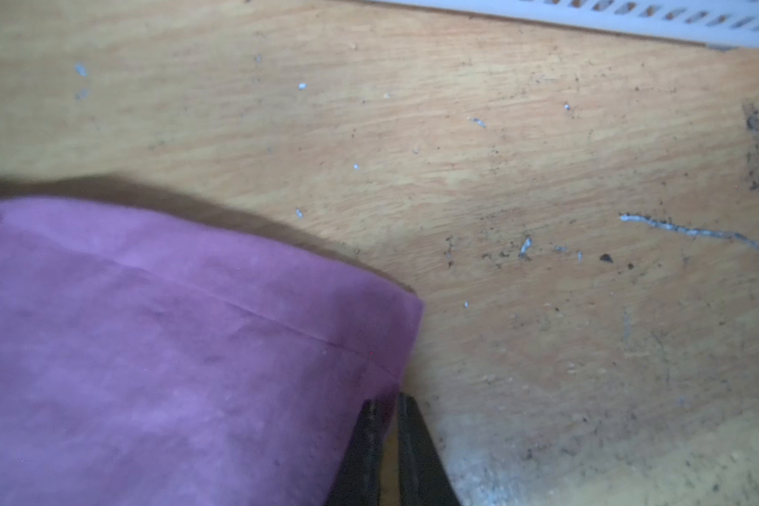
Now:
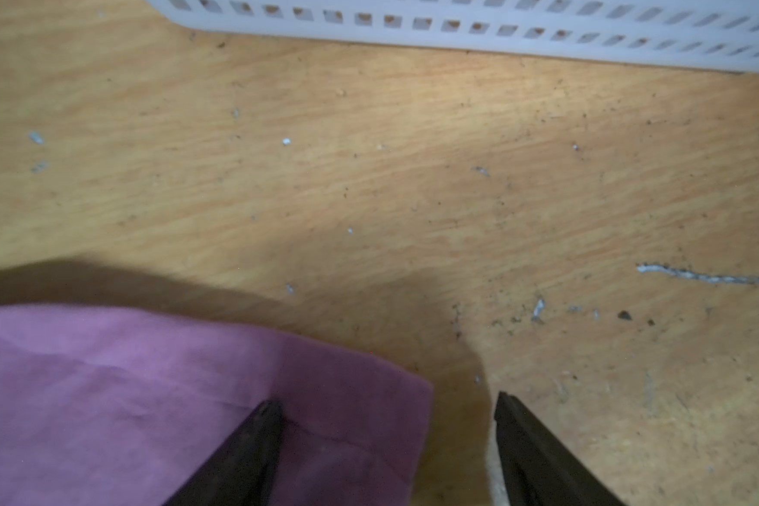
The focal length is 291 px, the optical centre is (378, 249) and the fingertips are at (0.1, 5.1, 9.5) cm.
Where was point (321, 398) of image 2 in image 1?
[322, 307]
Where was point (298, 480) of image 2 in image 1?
[296, 378]
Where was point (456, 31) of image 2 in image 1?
out of view
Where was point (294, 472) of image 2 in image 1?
[294, 370]
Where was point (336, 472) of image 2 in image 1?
[332, 373]
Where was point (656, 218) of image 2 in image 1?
[639, 174]
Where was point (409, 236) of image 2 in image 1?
[409, 175]
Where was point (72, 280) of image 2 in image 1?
[106, 192]
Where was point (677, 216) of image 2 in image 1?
[660, 174]
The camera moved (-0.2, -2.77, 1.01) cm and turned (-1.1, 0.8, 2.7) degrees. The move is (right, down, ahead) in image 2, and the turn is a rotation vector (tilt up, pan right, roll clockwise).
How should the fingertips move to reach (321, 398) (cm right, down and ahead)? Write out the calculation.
In image 1: (322, 307)
Lens distortion: small
Corrected for the turn = (322, 307) rotated by (1.1, -0.8, -2.7) degrees = (321, 304)
Shift in y = 304 - 398 = -94 px
Pixels from centre = 304 - 249 = 55 px
Depth = (focal length × move down - pixels from centre × move ahead) / shift = (291 × (-2.77) - 55 × 1.01) / (-94) = (-806.07 - 55.55) / (-94) = -861.62 / (-94) = 9.2 cm
Right of the camera ≈ -1.8 cm
Down from the camera ≈ 4.4 cm
Offset = (right, down, depth) - fingertips = (-1.8, 4.4, 9.2) - (0.1, 5.1, 9.5) = (-1.9, -0.7, -0.3) cm
If I closed now, would that point be between the fingertips? yes
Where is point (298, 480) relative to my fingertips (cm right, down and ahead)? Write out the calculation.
In image 1: (296, 378)
Lens distortion: small
Corrected for the turn = (296, 378) rotated by (1.1, -0.8, -2.7) degrees = (298, 376)
Shift in y = 376 - 480 = -104 px
Pixels from centre = 376 - 249 = 127 px
Depth = (focal length × move down - pixels from centre × move ahead) / shift = (291 × (-2.77) - 127 × 1.01) / (-104) = (-806.07 - 128.27) / (-104) = -934.34 / (-104) = 9.0 cm
Right of the camera ≈ -2.5 cm
Down from the camera ≈ 6.7 cm
Offset = (right, down, depth) - fingertips = (-2.5, 6.7, 9.0) - (0.1, 5.1, 9.5) = (-2.6, 1.6, -0.5) cm
If I closed now, would that point be between the fingertips? maybe
